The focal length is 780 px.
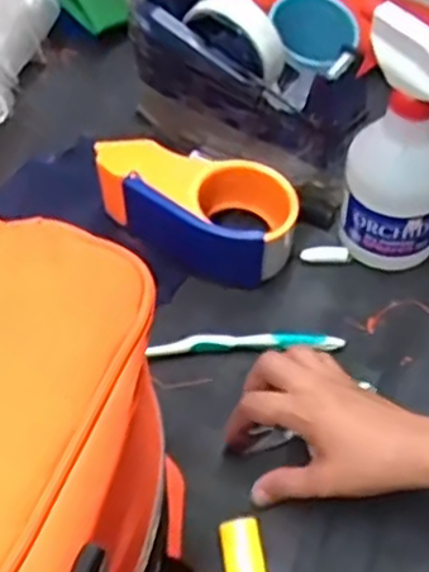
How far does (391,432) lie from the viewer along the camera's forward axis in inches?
17.77

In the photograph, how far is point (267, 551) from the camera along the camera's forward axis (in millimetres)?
477

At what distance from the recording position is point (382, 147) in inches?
21.24

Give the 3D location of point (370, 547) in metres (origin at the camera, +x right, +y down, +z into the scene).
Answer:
(0.097, 0.163, 0.468)

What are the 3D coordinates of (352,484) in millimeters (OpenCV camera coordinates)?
(82, 118, 449)

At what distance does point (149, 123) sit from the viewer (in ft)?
2.33

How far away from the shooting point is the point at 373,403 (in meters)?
0.47

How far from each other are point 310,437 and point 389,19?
10.44 inches

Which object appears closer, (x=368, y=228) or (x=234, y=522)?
(x=234, y=522)

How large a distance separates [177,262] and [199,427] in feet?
0.45

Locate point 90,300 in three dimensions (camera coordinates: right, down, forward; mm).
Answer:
(-48, 6, 321)

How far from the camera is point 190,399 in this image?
0.55 metres

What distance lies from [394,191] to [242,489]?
232 mm

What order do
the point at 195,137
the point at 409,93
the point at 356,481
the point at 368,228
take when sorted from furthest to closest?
the point at 195,137
the point at 368,228
the point at 409,93
the point at 356,481

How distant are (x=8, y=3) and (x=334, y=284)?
13.33 inches

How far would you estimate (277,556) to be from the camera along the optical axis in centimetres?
47.7

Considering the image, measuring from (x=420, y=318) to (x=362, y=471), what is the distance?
0.543 ft

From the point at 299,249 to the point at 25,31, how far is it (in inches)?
10.96

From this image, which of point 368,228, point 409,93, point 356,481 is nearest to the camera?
point 356,481

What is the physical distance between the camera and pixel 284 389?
0.49 metres

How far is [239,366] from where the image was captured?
557mm

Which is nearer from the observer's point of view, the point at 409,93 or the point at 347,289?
the point at 409,93

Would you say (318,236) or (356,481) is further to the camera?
(318,236)
